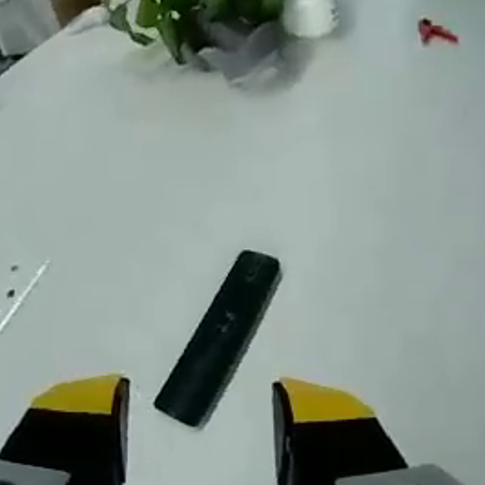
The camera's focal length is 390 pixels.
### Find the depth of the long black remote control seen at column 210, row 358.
approx. 26.8 centimeters

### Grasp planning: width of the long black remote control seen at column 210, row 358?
approx. 4.0 centimeters

